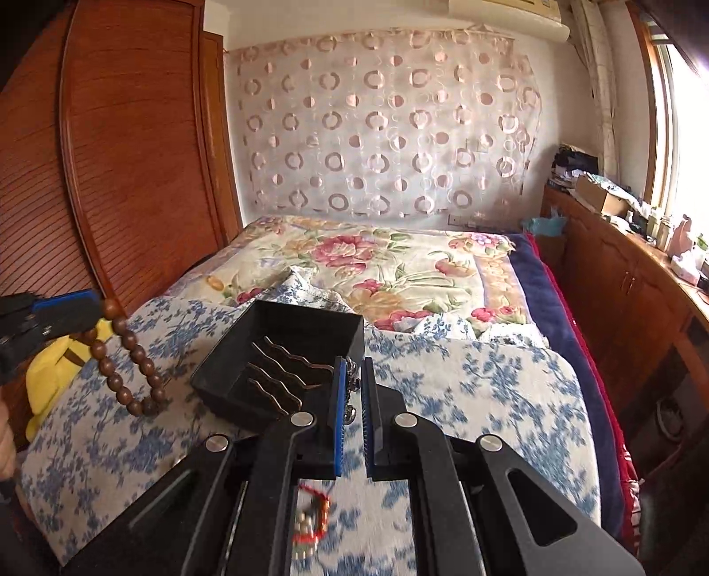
What's the 3D distance the spot at (416, 84) to the spot at (291, 331)? 192.7 centimetres
Hey, which is nearer the camera, the blue-flowered quilt at (465, 399) or the spot at (291, 331)? the blue-flowered quilt at (465, 399)
camera to the open black box at (310, 326) distance pls 28.6 centimetres
Compared with the spot at (157, 393), is the spot at (416, 84) farther from the camera? Write 1 for yes and 0 for no. 1
